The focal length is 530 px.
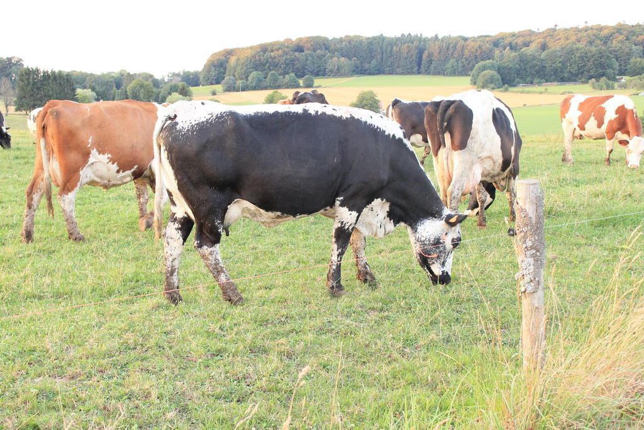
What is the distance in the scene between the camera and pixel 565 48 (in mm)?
59062

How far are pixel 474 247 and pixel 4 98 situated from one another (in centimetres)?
7067

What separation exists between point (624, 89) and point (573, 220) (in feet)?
171

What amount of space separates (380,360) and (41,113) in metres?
6.33

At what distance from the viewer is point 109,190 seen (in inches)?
481

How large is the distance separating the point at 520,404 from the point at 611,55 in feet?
208

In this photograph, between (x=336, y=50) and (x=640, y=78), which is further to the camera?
(x=336, y=50)

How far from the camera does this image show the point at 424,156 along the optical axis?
1595 centimetres

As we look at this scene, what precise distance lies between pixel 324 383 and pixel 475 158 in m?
5.19

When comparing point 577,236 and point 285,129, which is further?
point 577,236

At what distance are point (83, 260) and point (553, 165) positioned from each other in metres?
12.2

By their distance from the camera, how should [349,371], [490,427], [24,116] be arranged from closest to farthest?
[490,427] < [349,371] < [24,116]

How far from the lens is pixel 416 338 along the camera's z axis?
482 centimetres

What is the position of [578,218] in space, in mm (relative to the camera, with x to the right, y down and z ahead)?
(4130, 51, 8586)

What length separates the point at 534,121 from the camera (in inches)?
1452

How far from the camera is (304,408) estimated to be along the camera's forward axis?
12.1 ft

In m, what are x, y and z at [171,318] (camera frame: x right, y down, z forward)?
(-1.48, 1.02, 5.24)

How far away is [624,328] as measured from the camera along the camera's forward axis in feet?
13.0

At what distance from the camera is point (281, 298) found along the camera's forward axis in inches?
227

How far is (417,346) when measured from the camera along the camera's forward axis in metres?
4.66

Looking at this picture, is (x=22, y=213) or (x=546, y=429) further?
(x=22, y=213)

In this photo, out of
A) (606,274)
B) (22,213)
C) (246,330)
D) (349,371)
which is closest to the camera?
(349,371)

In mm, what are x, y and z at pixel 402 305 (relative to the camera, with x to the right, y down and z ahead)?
(845, 947, 5582)
